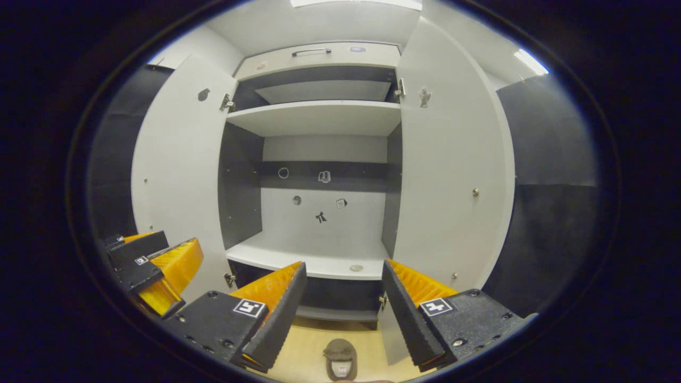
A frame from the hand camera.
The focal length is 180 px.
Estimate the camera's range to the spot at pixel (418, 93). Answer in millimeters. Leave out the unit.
225

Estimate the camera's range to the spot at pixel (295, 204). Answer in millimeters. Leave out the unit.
656

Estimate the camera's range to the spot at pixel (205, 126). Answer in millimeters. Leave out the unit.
287

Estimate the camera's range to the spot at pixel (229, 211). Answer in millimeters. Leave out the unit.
441

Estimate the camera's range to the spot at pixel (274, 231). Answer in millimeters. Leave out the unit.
664

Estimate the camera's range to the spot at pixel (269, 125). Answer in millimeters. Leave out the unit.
476

